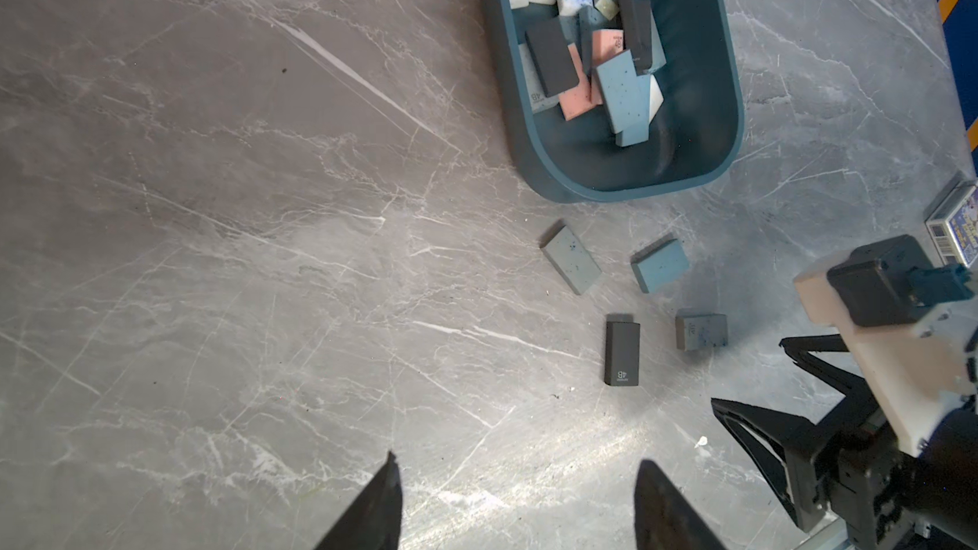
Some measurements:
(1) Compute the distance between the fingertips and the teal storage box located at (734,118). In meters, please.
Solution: 0.272m.
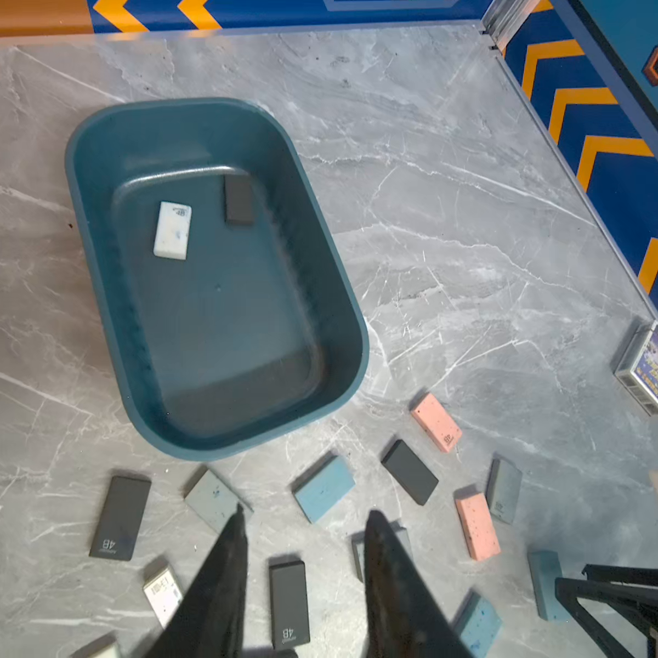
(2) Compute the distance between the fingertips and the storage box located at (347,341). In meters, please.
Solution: 0.191m.
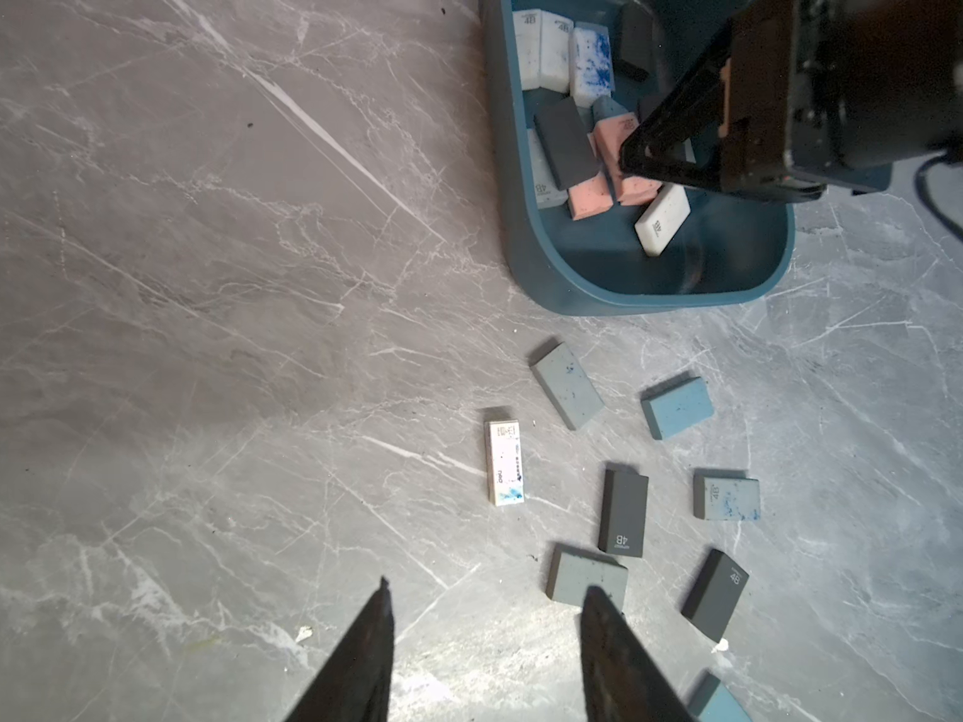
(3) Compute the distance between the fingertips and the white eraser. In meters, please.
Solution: 0.135m.
